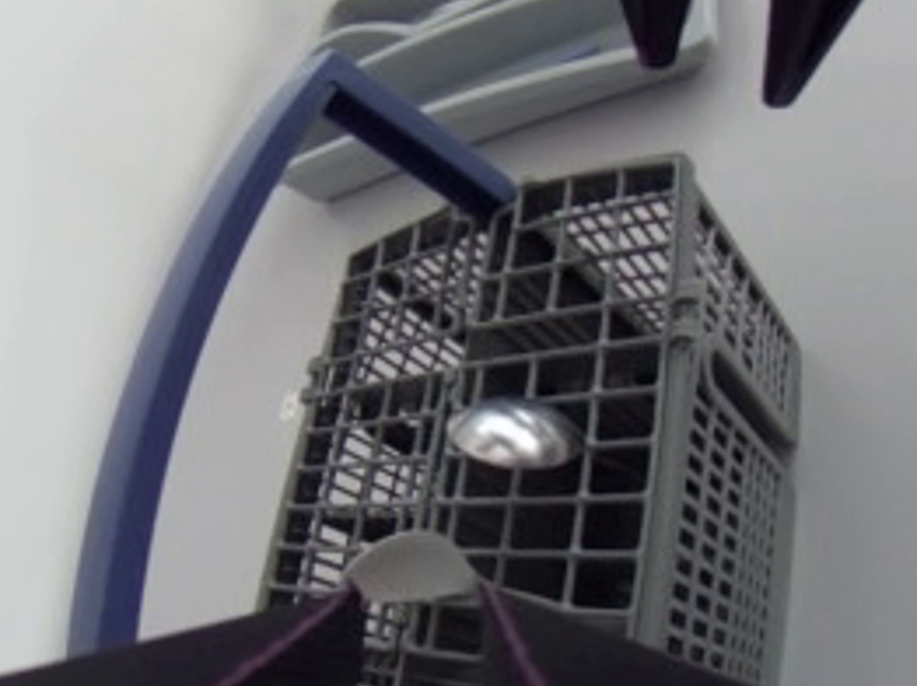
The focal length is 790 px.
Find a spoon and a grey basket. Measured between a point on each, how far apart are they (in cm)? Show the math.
Spoon: pixel (512, 435), depth ~ 19.6 cm
Grey basket: pixel (582, 306), depth ~ 23.6 cm
Difference in the image plane ~ 4.4 cm
Depth difference = 23.6 - 19.6 = 4.0 cm
Total distance = sqrt(difference in the image plane**2 + depth difference**2) = sqrt(4.4**2 + 4.0**2) = 5.9 cm
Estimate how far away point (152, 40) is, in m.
0.785
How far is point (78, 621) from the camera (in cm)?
14.9
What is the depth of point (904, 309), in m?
0.280
